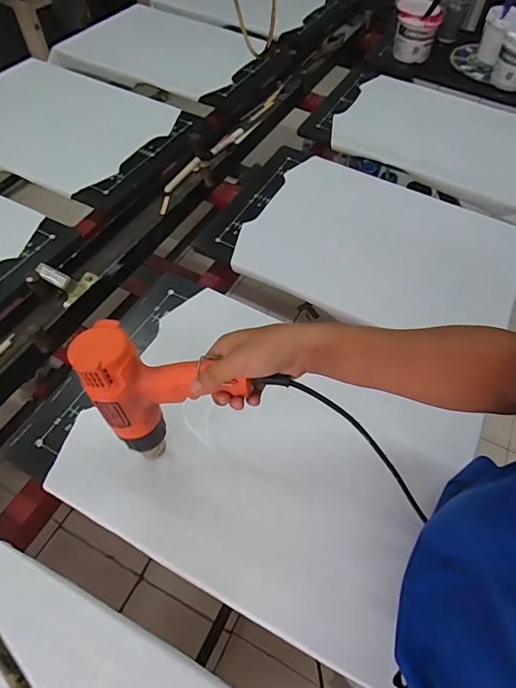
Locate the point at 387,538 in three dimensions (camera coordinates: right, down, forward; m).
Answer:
(0.176, 0.263, 0.570)

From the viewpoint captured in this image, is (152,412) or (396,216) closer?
(152,412)

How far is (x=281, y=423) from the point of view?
635mm

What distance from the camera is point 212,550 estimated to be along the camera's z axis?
0.540m

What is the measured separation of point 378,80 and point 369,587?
1.354 m

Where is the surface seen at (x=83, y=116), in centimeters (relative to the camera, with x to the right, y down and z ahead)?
(-49.8, -65.5, 125.0)

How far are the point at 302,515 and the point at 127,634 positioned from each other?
24.5 centimetres

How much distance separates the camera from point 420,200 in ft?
3.208

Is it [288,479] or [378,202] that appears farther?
[378,202]

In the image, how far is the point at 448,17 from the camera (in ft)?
4.927

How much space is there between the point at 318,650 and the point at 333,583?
72 millimetres

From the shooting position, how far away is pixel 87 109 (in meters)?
1.240

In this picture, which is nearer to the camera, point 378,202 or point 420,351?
point 420,351

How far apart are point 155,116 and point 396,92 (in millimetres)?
726

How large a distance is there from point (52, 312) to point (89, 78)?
82.7 cm

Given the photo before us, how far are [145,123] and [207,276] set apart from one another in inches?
25.02

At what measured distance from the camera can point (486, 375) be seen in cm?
41.8

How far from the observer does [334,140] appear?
1.086 m

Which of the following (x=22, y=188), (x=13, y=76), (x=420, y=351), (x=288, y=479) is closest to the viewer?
(x=420, y=351)

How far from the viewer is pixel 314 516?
0.579 metres

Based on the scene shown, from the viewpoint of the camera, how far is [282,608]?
51.3cm

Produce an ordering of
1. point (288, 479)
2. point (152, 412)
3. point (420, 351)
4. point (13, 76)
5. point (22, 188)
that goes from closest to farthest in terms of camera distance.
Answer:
point (420, 351) < point (152, 412) < point (288, 479) < point (22, 188) < point (13, 76)

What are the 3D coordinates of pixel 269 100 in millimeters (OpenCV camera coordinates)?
(35, -706, 1235)
